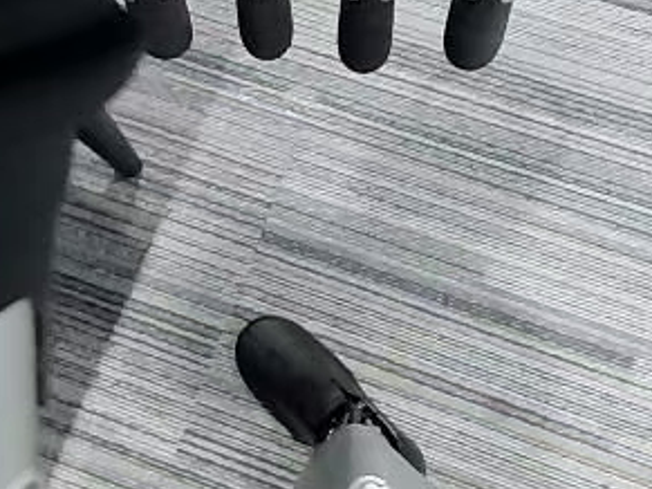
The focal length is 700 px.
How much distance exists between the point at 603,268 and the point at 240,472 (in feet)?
1.171

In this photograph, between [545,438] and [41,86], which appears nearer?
[41,86]

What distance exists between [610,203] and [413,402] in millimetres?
254

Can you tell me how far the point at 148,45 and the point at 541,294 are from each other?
1.715 feet

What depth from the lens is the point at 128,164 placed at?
24.47 inches

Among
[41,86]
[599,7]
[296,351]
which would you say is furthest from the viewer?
[599,7]

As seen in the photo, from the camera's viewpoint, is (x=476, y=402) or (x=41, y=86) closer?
(x=41, y=86)

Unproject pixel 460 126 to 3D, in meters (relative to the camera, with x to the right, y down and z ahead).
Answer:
(0.124, -0.109, 0.652)

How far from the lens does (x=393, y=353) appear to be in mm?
604

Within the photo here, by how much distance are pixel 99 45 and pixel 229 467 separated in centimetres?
55.0

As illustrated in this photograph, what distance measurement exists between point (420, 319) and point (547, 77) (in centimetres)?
26.3

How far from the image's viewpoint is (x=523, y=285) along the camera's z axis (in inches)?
24.47

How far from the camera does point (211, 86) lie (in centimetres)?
65.6

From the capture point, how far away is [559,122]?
65.7 cm

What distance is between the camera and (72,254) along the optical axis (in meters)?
0.618

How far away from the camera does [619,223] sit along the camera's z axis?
0.638m

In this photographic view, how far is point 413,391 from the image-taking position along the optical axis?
0.597m

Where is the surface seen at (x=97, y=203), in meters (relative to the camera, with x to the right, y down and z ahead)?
(-0.206, -0.038, 0.629)

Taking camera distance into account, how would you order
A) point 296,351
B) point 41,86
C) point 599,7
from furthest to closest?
point 599,7 → point 296,351 → point 41,86

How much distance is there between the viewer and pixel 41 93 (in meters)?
0.066

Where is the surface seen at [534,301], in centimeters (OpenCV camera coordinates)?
(18.1, 4.9, 62.0)

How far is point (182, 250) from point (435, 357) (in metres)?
0.238
